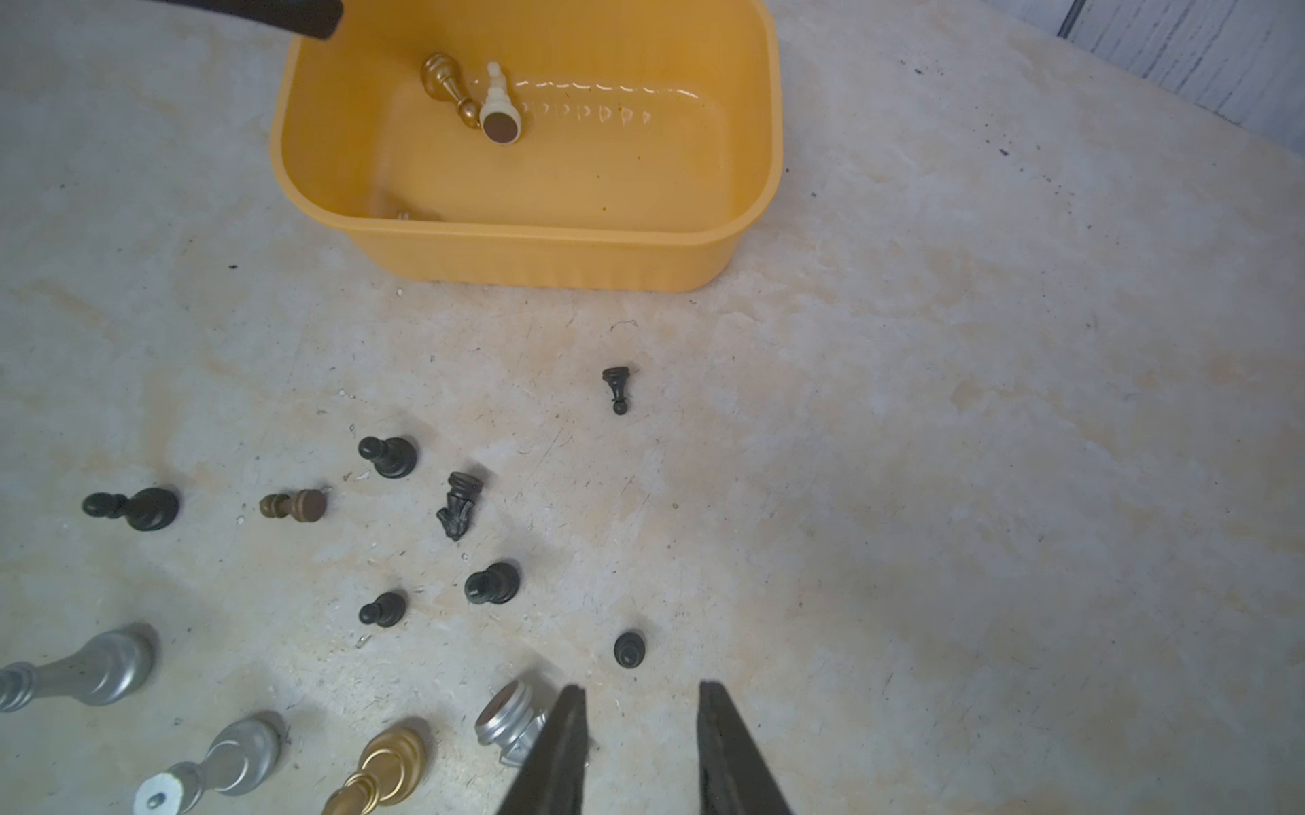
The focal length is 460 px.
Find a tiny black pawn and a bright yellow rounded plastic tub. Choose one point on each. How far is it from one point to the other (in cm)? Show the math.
Tiny black pawn: pixel (491, 587), depth ≈ 20.6 cm
Bright yellow rounded plastic tub: pixel (632, 185), depth ≈ 28.7 cm
Gap across the image ≈ 21.8 cm
Depth gap = 28.7 - 20.6 = 8.1 cm
Distance = √(gap across the image² + depth gap²) = √(21.8² + 8.1²) = 23.3 cm
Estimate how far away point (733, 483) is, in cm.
25.1
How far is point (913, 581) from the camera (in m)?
0.24
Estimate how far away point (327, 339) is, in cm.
26.2
